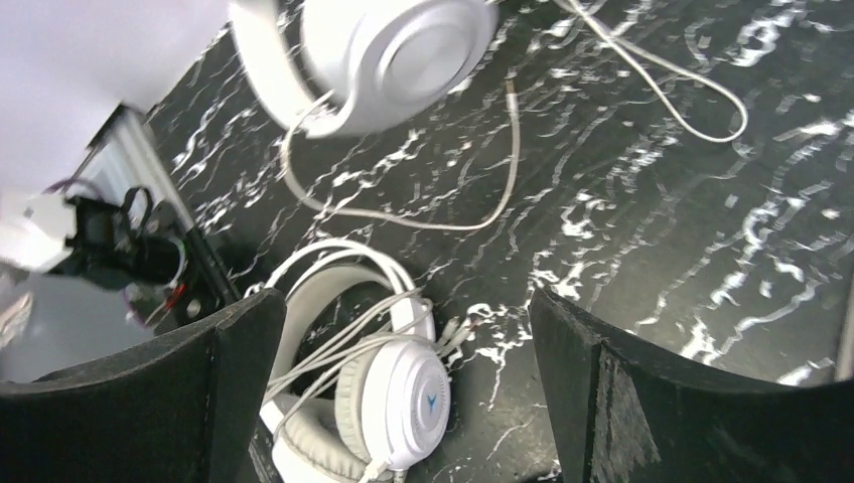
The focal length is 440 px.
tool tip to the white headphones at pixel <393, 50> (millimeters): 100
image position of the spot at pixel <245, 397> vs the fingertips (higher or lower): lower
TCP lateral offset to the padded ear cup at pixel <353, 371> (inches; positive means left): 1.8
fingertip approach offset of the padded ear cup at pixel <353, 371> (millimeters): 56
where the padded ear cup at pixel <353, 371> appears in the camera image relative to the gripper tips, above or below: below
